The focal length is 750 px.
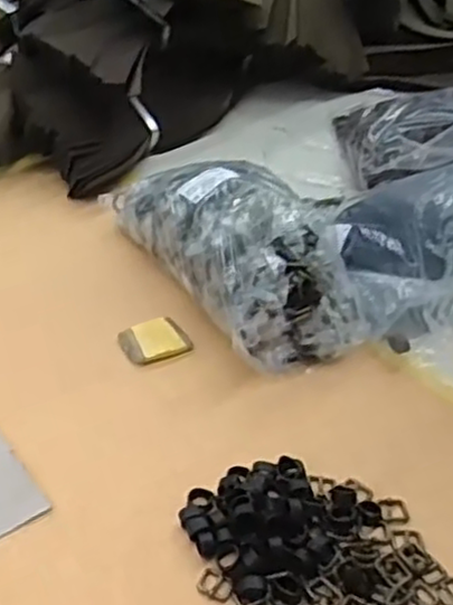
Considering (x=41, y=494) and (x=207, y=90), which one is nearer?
(x=41, y=494)

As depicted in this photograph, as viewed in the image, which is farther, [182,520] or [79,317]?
[79,317]

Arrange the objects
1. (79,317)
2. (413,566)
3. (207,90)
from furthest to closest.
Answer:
(207,90)
(79,317)
(413,566)

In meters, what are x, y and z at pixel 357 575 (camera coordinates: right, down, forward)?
(0.086, 0.182, 0.501)

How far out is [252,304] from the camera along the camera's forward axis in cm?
63.3

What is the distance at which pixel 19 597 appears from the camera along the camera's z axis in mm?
469

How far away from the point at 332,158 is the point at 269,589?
604 mm

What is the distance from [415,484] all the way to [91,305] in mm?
322

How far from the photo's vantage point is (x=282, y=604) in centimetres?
48.1

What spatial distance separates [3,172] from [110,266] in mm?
222

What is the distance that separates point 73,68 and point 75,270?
0.281 m

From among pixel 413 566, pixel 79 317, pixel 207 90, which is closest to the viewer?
pixel 413 566

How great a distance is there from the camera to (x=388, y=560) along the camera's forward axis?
0.514m

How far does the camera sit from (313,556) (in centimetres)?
49.7

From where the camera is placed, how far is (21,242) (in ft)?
2.486

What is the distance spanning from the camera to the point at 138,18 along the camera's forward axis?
98.1 centimetres

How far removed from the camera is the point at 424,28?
1215mm

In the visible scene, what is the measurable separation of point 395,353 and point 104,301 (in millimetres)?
266

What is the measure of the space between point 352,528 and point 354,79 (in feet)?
2.398

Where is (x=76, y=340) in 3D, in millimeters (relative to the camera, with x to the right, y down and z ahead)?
(-135, 35, 660)

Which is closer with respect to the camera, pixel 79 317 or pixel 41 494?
pixel 41 494

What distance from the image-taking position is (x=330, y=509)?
1.753 feet

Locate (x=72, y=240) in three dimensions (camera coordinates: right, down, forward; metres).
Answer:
(-0.160, -0.062, 0.764)
